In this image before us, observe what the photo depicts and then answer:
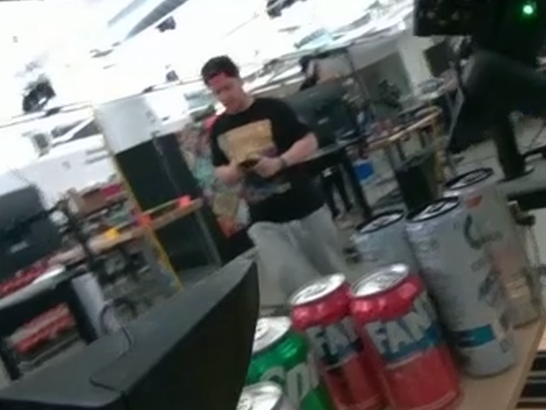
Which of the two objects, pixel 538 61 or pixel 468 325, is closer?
pixel 538 61

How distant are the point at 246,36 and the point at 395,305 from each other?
16.503 feet

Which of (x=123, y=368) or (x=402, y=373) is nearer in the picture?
(x=123, y=368)

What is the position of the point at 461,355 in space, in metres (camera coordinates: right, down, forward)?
(0.168, 0.134, 0.455)

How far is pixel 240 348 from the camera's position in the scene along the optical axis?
96 mm

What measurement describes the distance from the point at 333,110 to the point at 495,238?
3.83m

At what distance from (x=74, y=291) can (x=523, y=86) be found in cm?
341.3

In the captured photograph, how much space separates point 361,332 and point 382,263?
0.229 ft

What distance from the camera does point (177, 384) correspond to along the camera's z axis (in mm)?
73

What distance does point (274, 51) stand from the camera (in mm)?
5111

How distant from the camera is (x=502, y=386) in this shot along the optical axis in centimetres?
42.7

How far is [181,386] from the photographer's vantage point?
0.07 m

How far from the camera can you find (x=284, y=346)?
0.42 meters

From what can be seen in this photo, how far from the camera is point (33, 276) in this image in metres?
3.22

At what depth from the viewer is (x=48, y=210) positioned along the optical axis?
132.97 inches

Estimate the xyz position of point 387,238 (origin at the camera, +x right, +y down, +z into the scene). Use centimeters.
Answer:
(10.4, 3.0, 46.8)

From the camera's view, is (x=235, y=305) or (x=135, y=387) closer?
(x=135, y=387)

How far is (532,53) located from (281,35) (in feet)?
16.19

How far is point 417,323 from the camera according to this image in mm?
415

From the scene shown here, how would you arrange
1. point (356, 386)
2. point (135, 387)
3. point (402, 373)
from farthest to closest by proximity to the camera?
point (356, 386), point (402, 373), point (135, 387)

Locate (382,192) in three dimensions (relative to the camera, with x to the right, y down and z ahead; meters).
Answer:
(1.032, -0.115, 4.865)

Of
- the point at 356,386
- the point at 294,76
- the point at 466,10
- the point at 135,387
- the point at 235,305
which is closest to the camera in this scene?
the point at 135,387
